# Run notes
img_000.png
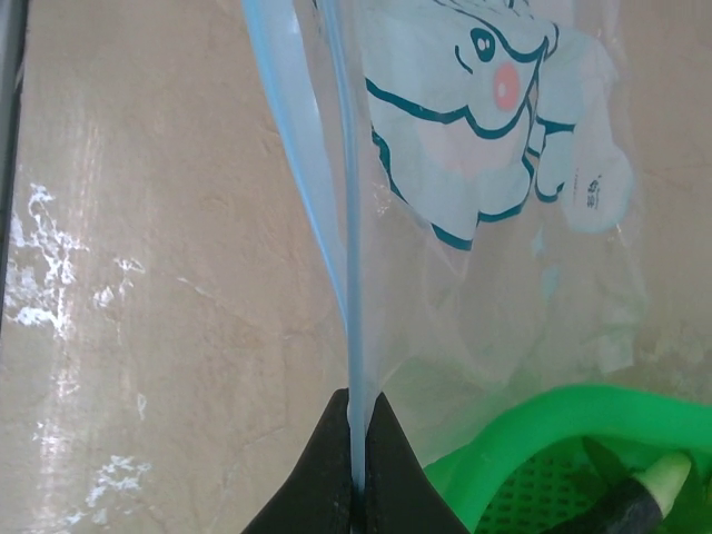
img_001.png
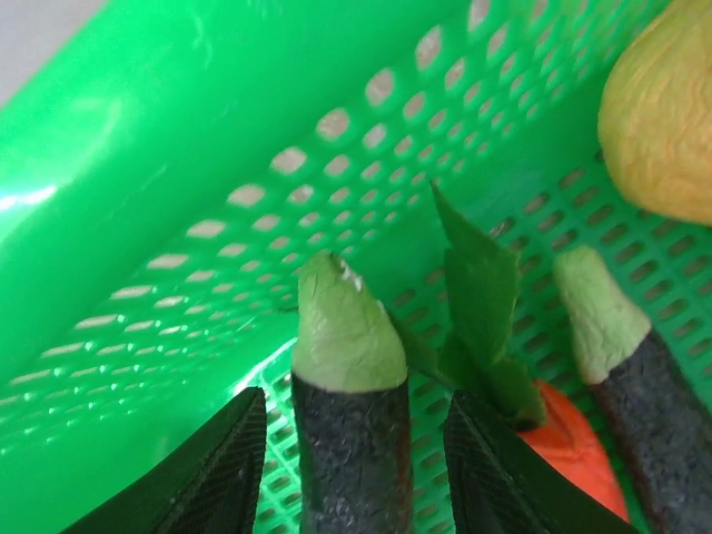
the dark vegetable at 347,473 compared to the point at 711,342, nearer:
the dark vegetable at 347,473
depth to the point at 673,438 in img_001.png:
100 mm
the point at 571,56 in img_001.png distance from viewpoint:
88 mm
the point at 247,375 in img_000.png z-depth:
213 mm
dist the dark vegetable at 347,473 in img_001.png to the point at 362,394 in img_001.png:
18 mm
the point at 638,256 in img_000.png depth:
272 mm
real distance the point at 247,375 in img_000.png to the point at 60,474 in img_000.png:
89 mm
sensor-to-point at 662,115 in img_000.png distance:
286 mm
